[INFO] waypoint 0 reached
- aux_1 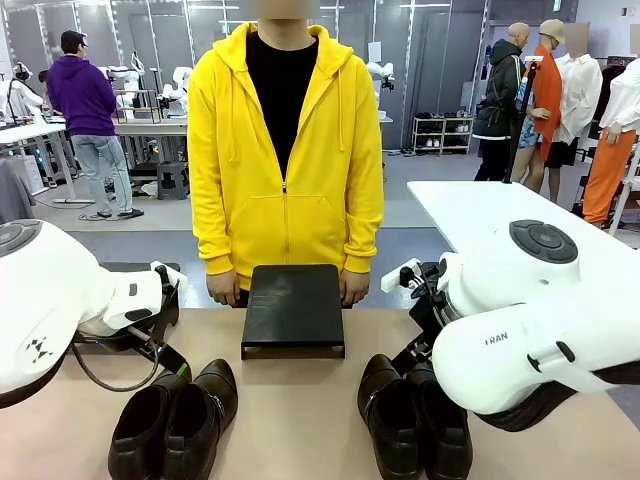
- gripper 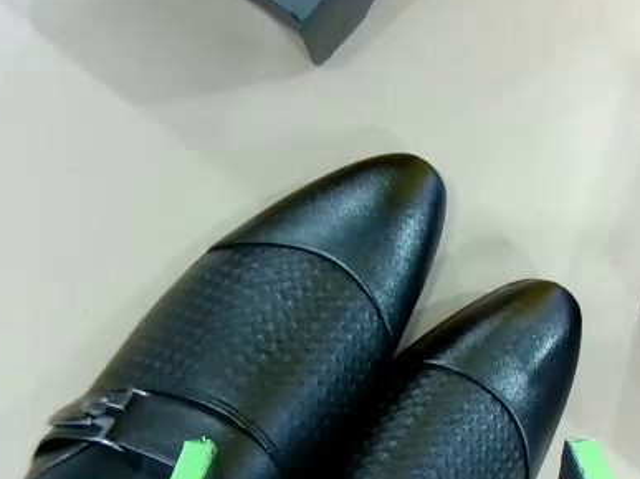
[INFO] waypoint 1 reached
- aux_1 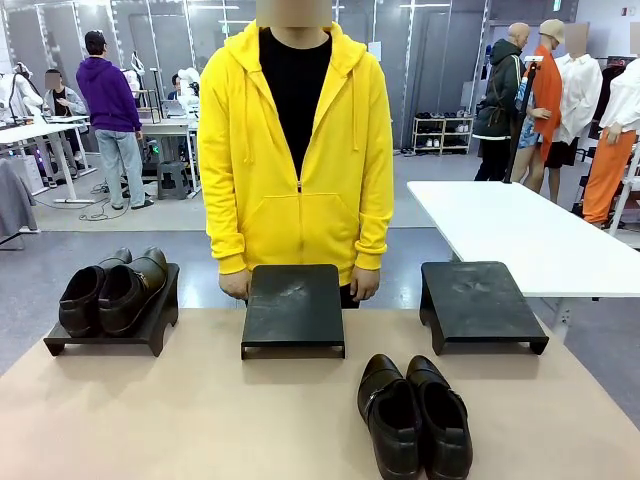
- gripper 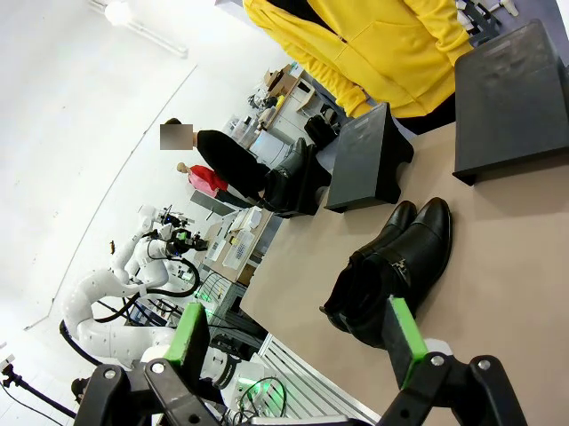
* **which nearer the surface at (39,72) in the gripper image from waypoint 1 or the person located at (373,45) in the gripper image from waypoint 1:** the person located at (373,45) in the gripper image from waypoint 1
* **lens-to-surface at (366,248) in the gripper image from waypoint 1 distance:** 55.5 cm
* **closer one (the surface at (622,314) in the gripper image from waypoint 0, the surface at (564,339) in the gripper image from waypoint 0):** the surface at (564,339) in the gripper image from waypoint 0
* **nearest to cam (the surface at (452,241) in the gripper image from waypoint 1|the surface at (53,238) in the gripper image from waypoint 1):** the surface at (452,241) in the gripper image from waypoint 1
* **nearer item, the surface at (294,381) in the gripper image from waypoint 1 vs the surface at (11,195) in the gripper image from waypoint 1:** the surface at (294,381) in the gripper image from waypoint 1
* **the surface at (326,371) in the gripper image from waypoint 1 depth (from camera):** 57.5 cm
